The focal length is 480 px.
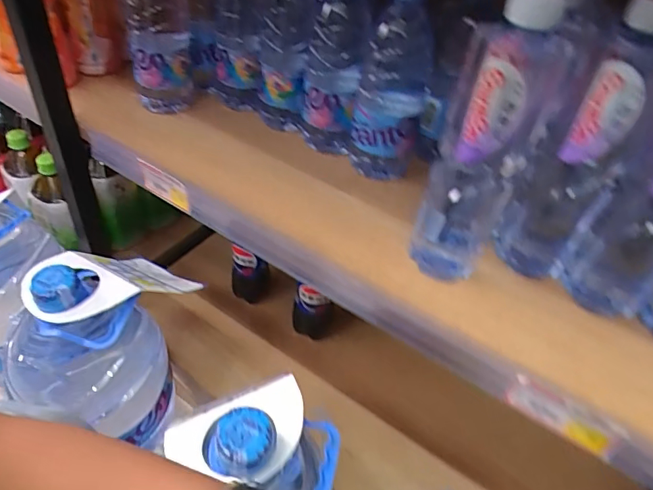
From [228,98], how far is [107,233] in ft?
1.43

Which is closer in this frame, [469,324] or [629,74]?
[629,74]

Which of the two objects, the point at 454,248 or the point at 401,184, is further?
the point at 401,184

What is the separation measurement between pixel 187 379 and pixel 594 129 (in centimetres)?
63.2

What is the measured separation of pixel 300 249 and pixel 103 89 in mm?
417

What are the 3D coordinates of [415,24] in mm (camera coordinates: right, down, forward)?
(86, -215, 466)

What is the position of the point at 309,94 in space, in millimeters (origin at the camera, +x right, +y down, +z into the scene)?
(-20, -167, 524)

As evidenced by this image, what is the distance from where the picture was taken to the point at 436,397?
0.74m

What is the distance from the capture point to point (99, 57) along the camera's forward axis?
2.103 ft

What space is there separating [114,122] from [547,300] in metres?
0.52

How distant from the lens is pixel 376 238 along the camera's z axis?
467 mm

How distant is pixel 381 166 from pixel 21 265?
1.762ft

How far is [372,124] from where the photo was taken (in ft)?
1.64

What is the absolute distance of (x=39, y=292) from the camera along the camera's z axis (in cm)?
47.5

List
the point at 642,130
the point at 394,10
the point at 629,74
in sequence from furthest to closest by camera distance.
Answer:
the point at 394,10 → the point at 642,130 → the point at 629,74

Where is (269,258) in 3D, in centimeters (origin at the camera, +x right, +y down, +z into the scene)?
(-5.7, 1.3, 46.5)

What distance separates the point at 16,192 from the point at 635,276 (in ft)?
2.62

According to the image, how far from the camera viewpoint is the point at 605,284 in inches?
16.93

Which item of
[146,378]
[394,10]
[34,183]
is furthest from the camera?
[34,183]

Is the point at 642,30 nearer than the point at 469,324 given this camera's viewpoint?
Yes

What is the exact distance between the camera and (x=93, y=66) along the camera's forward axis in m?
0.65

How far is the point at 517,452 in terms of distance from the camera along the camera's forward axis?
690mm

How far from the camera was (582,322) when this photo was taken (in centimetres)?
41.0
